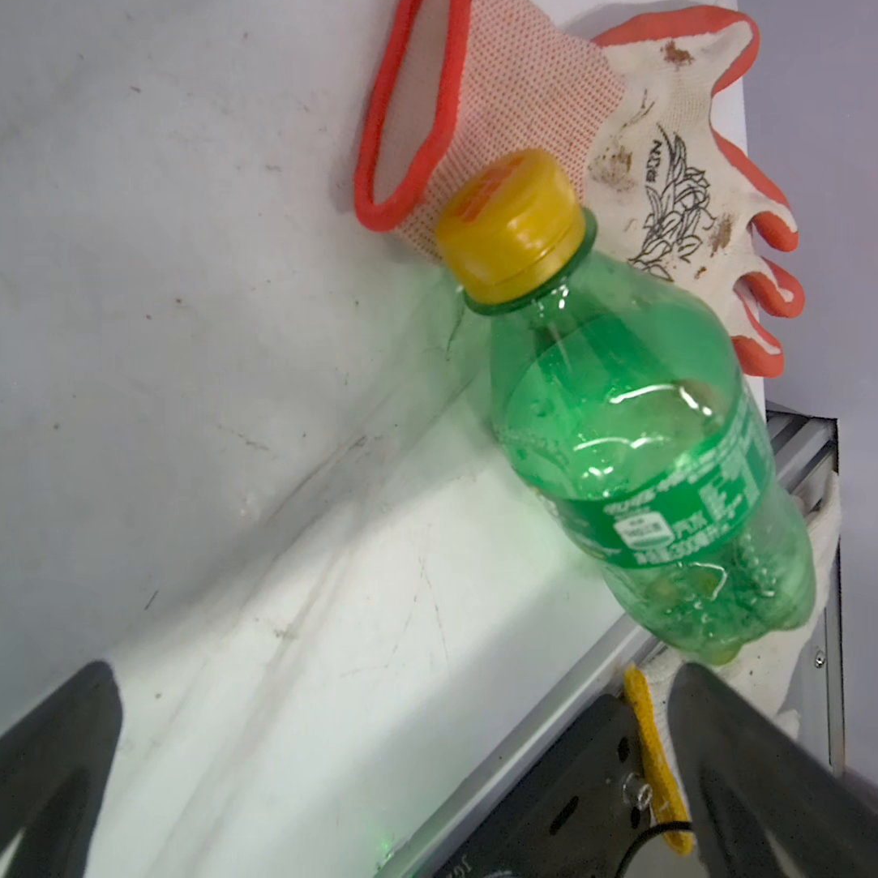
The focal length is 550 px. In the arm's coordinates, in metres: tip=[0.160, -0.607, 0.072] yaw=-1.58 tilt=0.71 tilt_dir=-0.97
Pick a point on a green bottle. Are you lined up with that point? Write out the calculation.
Green bottle: pixel (647, 452)
Going straight down, the gripper lands at: (280, 593)
Error right in the image ≈ 0.057 m
Error up in the image ≈ 0.036 m
Image right, in the arm's axes = (cos(yaw), sin(yaw)) = (cos(-1.58), sin(-1.58)) = (-0.009, -1.000)
Image up, in the arm's axes = (-sin(yaw), cos(yaw)) = (1.000, -0.009)
Move = error right × image right + error up × image up = 0.057 × (-0.009, -1.000) + 0.036 × (1.000, -0.009) = (0.035, -0.057) m
Target = tip + move = (0.160, -0.607) + (0.035, -0.057) = (0.195, -0.664) m
Length of the move = √(0.035² + (-0.057)²) = 0.067 m
Lined up (within 0.02 m)? 0.067 ≥ 0.02, so no
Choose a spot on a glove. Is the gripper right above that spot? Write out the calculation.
Glove: pixel (670, 149)
Going straight down, the gripper lands at: (280, 593)
Error right in the image ≈ 0.127 m
Error up in the image ≈ 0.114 m
Image right, in the arm's axes = (cos(yaw), sin(yaw)) = (cos(-1.58), sin(-1.58)) = (-0.009, -1.000)
Image up, in the arm's axes = (-sin(yaw), cos(yaw)) = (1.000, -0.009)
Move = error right × image right + error up × image up = 0.127 × (-0.009, -1.000) + 0.114 × (1.000, -0.009) = (0.113, -0.128) m
Target = tip + move = (0.160, -0.607) + (0.113, -0.128) = (0.273, -0.735) m
Length of the move = √(0.113² + (-0.128)²) = 0.171 m
Lined up (within 0.02 m)? 0.171 ≥ 0.02, so no
